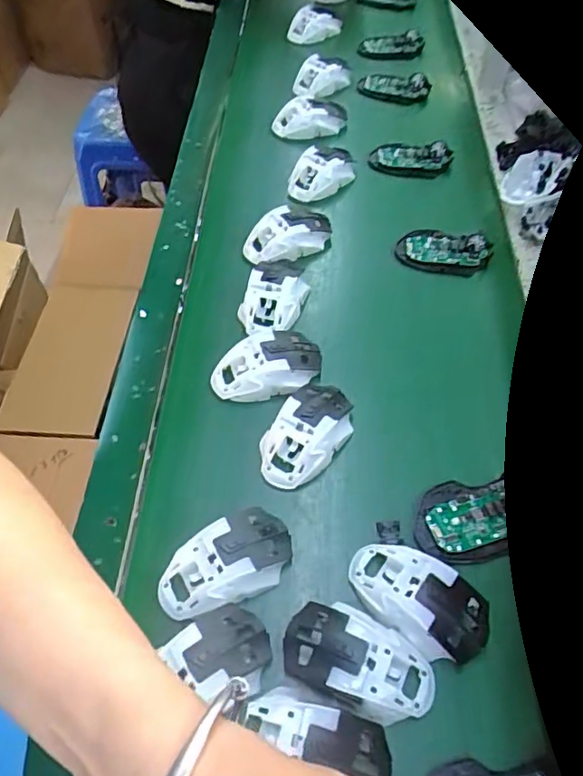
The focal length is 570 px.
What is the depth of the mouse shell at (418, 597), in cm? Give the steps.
Endpoints: (360, 548), (483, 649)
Actual size ~ 12.8 cm
Apparent size = sqrt((483 - 360)**2 + (649 - 548)**2) = 159 px
Distance from the camera = focal length * actual size / apparent size = 570 * 12.8 / 159 = 45.9 cm
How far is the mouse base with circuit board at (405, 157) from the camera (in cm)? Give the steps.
Endpoints: (368, 163), (453, 159)
Actual size ~ 12.1 cm
Apparent size = sqrt((453 - 368)**2 + (163 - 159)**2) = 85 px
Distance from the camera = focal length * actual size / apparent size = 570 * 12.1 / 85 = 81.1 cm
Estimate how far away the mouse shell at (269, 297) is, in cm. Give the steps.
Endpoints: (278, 262), (278, 331)
Actual size ~ 7.8 cm
Apparent size = 331 - 262 = 69 px
Distance from the camera = focal length * actual size / apparent size = 570 * 7.8 / 69 = 64.4 cm
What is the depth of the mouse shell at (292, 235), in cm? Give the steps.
Endpoints: (245, 240), (332, 232)
Actual size ~ 10.6 cm
Apparent size = sqrt((332 - 245)**2 + (240 - 232)**2) = 87 px
Distance from the camera = focal length * actual size / apparent size = 570 * 10.6 / 87 = 69.4 cm
